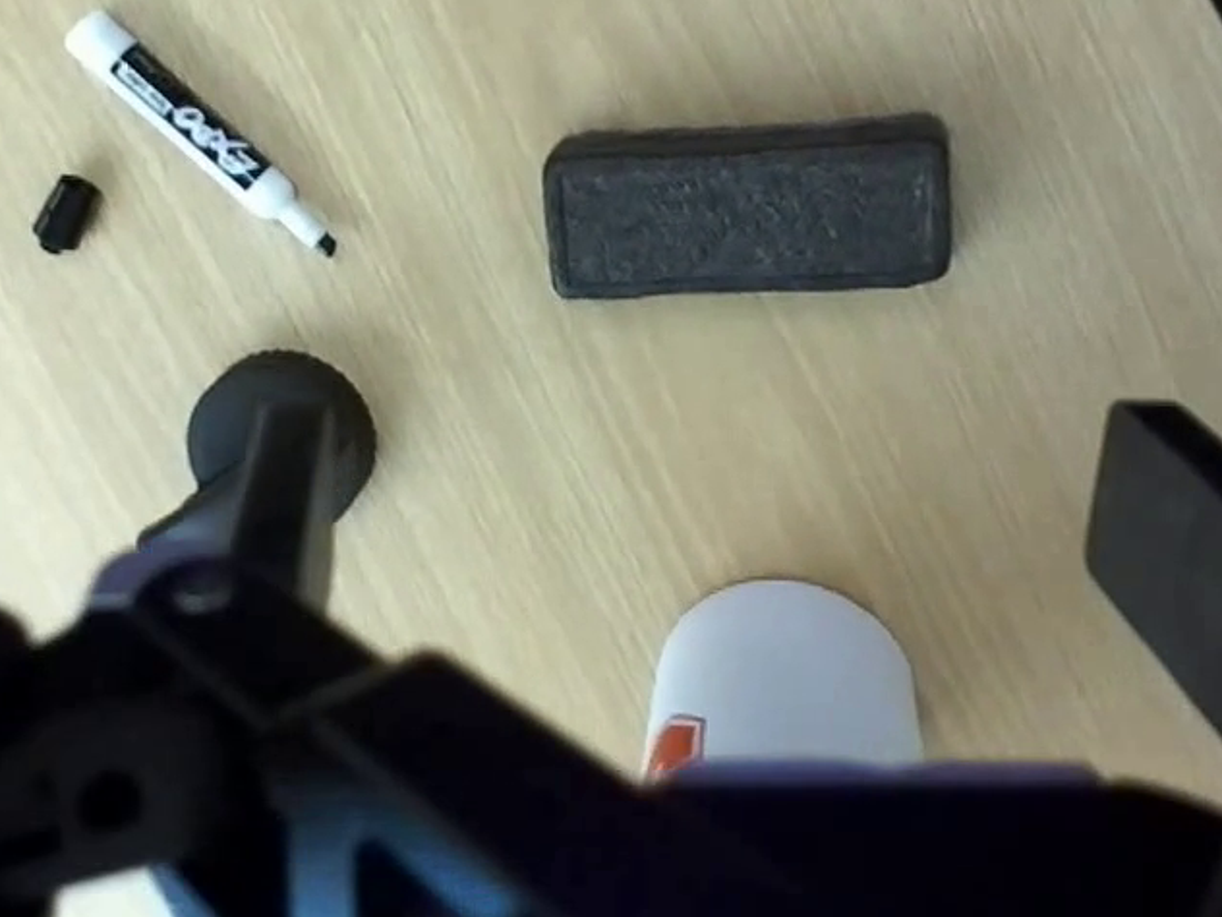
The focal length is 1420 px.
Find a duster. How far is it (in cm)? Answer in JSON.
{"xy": [749, 209], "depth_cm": 44.2}
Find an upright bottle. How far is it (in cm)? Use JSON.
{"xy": [791, 676], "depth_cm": 45.0}
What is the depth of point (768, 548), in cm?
50.3
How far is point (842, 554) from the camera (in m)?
0.497
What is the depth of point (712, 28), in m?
0.456
